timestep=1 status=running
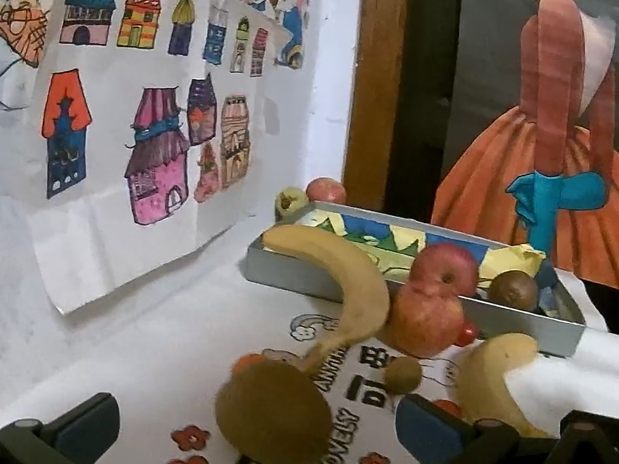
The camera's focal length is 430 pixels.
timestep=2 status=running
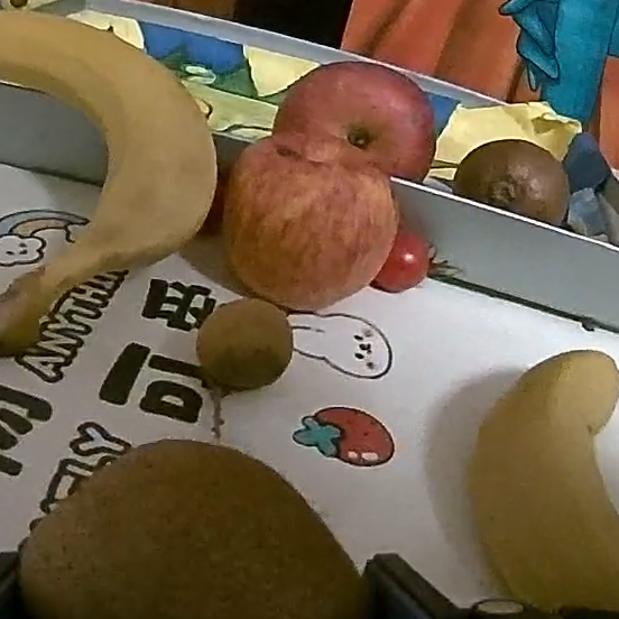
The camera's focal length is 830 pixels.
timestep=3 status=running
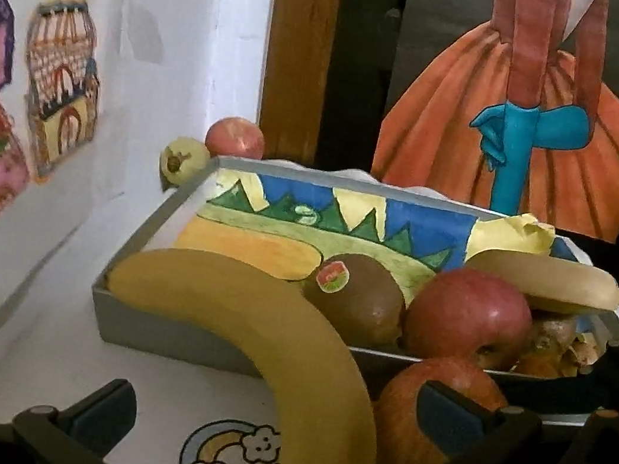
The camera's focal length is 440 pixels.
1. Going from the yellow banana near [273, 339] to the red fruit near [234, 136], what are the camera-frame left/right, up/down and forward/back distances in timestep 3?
1.7 in to the left, then 7.0 in up, then 11.3 in forward
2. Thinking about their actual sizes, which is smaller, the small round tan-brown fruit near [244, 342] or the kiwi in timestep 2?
The small round tan-brown fruit
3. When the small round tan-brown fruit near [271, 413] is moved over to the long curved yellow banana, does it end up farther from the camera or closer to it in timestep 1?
Farther
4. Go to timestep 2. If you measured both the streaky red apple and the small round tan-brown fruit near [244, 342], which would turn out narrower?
The small round tan-brown fruit
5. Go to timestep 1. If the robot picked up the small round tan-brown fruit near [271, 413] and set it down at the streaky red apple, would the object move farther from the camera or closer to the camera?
Farther
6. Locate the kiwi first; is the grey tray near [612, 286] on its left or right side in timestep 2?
Right
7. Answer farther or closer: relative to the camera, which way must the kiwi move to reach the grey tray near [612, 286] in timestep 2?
Farther
